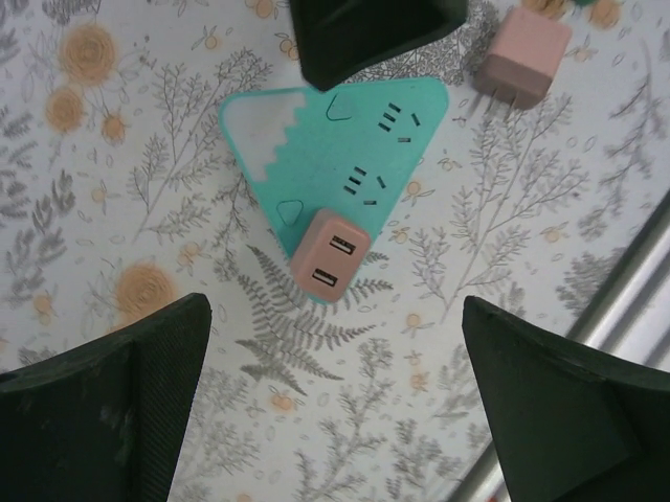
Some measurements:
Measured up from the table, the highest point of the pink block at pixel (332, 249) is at 0.082 m.
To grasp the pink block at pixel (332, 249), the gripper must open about 0.032 m.
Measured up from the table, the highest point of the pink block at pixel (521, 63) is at 0.027 m.
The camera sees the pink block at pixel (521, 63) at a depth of 0.240 m.
